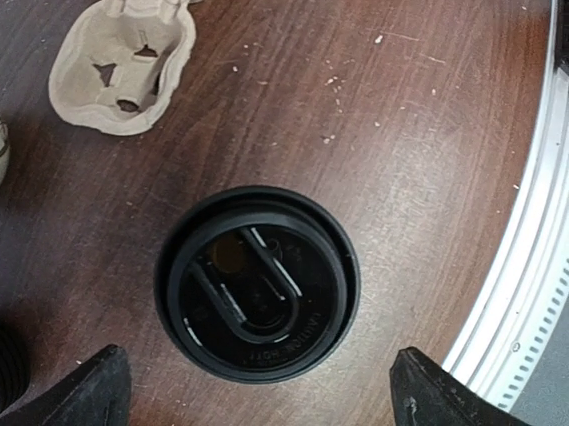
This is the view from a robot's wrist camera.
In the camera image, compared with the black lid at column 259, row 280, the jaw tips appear lower.
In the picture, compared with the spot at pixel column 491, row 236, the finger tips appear lower.
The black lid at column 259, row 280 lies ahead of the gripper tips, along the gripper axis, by 1.6 inches.
